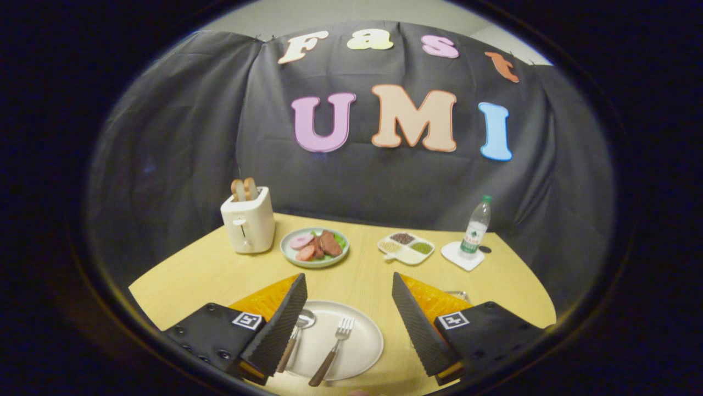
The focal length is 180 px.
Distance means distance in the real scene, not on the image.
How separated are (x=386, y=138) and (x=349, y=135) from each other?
152 millimetres

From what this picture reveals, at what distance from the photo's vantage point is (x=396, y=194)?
0.750 meters

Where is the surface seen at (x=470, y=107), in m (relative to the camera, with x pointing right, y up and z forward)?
(0.488, 0.475, 0.534)

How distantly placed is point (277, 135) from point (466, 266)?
976 mm

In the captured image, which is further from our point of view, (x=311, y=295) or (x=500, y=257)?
(x=500, y=257)

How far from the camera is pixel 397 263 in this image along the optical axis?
494 mm

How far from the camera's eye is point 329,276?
1.414 feet

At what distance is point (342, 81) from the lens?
0.601 m

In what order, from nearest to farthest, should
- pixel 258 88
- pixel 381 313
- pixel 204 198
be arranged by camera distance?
pixel 381 313 < pixel 258 88 < pixel 204 198

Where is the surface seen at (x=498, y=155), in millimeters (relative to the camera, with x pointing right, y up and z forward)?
(628, 248, 575)

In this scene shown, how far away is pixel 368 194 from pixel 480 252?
1.736 feet

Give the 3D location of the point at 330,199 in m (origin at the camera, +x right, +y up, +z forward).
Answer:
(-0.112, 0.031, 0.820)

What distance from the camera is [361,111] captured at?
64.5 centimetres

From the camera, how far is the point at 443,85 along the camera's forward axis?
0.523 meters

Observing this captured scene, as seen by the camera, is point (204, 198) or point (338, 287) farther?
point (204, 198)

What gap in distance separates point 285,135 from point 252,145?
0.727 ft

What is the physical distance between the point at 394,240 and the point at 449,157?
0.444 metres

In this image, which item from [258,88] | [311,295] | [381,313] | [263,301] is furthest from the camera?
[258,88]

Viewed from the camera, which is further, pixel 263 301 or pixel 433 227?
pixel 433 227

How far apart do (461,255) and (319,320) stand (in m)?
0.464

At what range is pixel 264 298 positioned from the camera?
8.9 cm

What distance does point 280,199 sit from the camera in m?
0.876

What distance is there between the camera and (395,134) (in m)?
0.656
